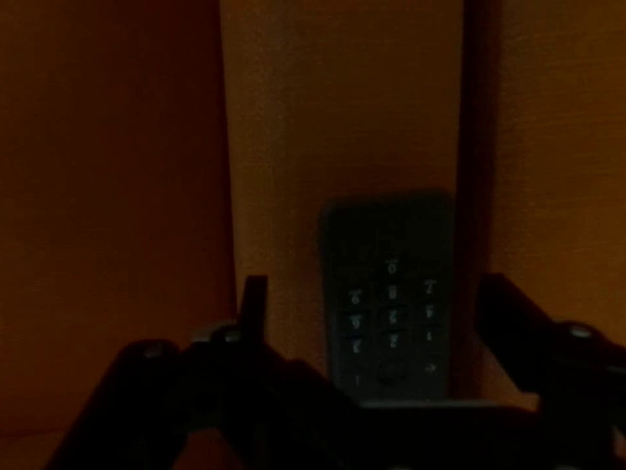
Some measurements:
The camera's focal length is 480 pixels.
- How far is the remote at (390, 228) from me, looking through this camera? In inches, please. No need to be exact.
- 7 inches
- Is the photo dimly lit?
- Yes, it's quite dark.
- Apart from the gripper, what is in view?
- A dark keypad remote and an orange-brown surface with vertical sections.
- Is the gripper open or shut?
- Open.
